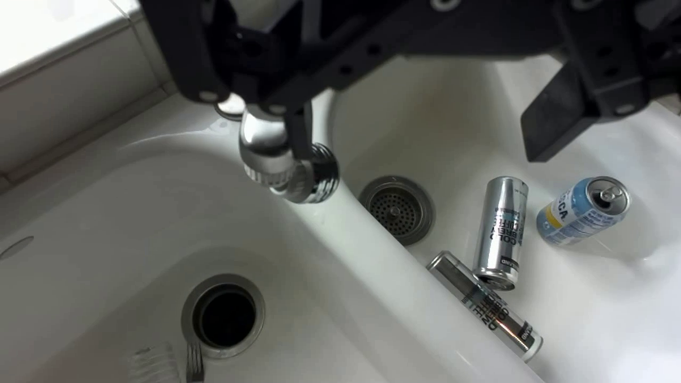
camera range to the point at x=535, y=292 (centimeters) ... 36.8
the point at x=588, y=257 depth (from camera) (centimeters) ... 38.8
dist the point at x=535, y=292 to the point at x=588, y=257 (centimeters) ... 7.1
